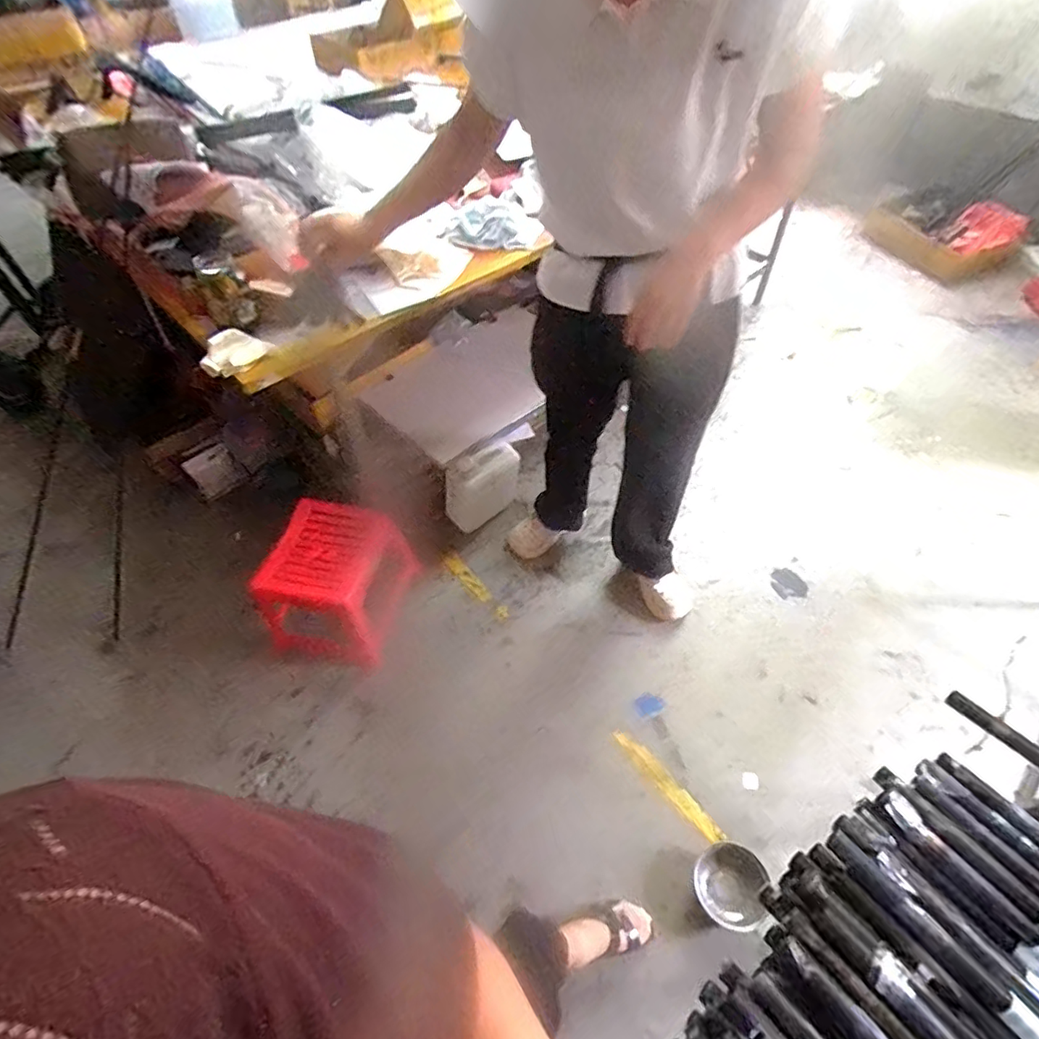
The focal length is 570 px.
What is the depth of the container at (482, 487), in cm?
161.8
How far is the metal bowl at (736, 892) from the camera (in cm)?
114.3
